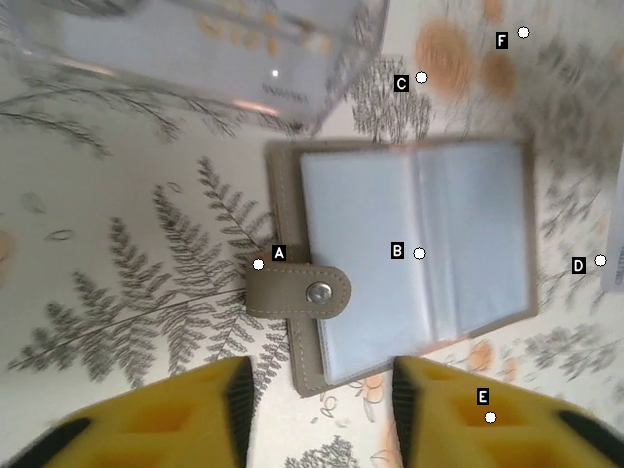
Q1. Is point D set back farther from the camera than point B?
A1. Yes.

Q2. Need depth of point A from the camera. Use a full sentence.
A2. Point A has a depth from the camera of 13.9cm.

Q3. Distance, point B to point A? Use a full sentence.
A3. The distance of point B from point A is about 8.0cm.

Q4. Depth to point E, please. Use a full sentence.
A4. The camera is separated from point E by 7.0cm.

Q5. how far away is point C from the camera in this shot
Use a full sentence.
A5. The z-distance from the camera to point C is 19.1cm.

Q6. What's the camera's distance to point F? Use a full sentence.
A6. The range from the camera to point F is 22.8cm.

